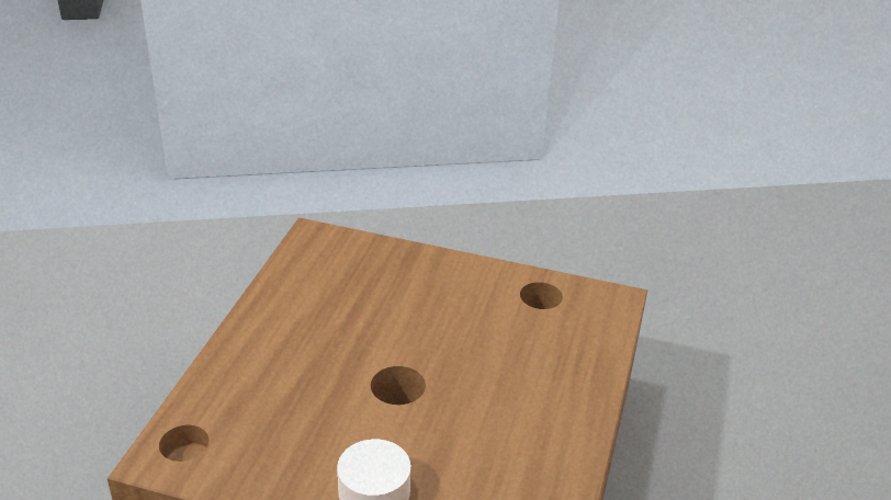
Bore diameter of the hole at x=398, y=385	2 cm
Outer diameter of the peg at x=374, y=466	2 cm
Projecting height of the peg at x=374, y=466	1 cm
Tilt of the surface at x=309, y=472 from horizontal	0 deg
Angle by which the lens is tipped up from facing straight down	53 deg
